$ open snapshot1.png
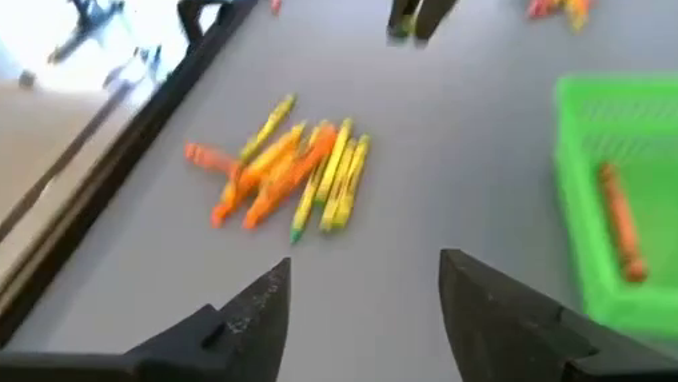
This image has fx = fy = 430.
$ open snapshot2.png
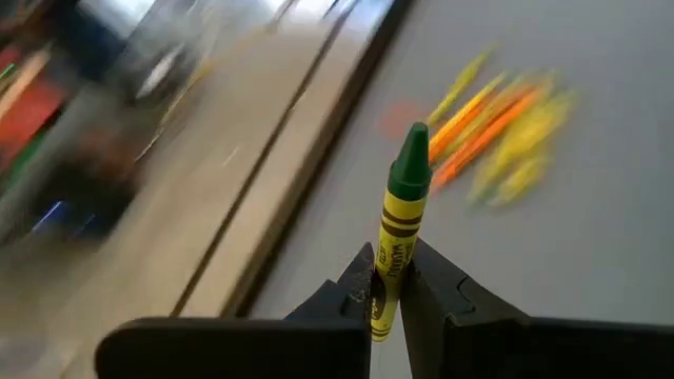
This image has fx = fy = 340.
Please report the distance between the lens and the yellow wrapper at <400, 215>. 7.6 centimeters
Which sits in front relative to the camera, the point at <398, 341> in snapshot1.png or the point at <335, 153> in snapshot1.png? the point at <398, 341> in snapshot1.png
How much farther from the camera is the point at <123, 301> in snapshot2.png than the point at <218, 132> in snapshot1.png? 151.2 centimeters
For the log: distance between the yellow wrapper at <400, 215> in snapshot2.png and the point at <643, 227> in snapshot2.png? 20.8 centimeters
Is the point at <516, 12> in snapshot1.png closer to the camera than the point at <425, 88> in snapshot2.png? no
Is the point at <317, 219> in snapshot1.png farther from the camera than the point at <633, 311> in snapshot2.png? yes
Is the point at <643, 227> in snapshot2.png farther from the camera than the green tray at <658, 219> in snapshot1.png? no
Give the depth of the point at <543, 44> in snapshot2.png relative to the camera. 29.0 centimeters
